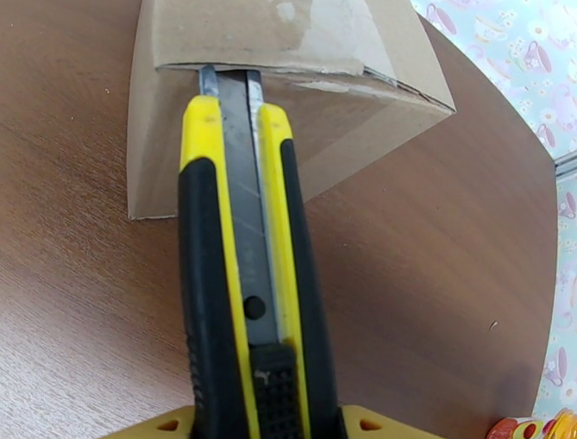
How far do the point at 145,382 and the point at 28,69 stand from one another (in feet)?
0.859

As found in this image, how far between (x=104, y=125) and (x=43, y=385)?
18.9cm

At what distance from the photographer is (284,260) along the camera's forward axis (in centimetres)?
7.8

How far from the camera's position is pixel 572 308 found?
45.6 cm

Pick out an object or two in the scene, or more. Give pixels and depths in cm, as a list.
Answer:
- express box (285, 24): 9.9 cm
- utility knife (238, 292): 7.0 cm

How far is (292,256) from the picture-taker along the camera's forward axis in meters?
0.078

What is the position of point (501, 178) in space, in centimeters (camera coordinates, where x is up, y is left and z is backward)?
(5.9, -29.5, -43.3)

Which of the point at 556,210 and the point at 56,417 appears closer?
the point at 56,417

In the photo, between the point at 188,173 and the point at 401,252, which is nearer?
the point at 188,173

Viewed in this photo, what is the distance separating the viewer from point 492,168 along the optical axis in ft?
1.404

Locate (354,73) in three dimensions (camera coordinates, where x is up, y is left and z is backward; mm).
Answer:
(46, -21, -106)

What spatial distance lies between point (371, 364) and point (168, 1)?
28.2 centimetres

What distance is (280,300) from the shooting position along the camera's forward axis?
2.98 inches

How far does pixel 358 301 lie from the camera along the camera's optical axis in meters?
0.285

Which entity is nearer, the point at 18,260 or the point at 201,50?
the point at 201,50

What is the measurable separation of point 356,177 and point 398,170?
56mm

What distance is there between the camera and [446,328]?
321mm

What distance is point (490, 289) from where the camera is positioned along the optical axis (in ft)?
1.198
